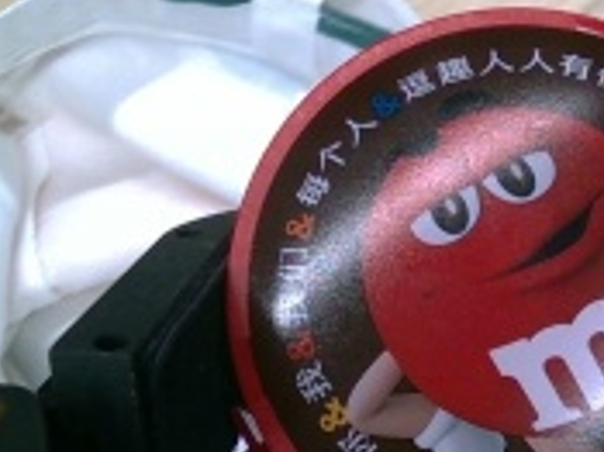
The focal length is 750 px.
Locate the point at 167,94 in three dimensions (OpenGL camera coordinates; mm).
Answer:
(-47, 47, -290)

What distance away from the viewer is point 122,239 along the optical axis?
11.85 inches

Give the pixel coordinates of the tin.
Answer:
(522, 298)

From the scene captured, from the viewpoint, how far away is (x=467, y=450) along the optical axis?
68 mm

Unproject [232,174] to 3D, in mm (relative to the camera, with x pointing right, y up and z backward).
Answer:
(-23, 18, -279)

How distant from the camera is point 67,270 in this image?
301mm

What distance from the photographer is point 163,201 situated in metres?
0.304

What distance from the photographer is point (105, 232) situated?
0.303 metres

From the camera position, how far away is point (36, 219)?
30.8 cm

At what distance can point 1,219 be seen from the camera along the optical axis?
0.970 feet

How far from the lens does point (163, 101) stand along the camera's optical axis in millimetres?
290
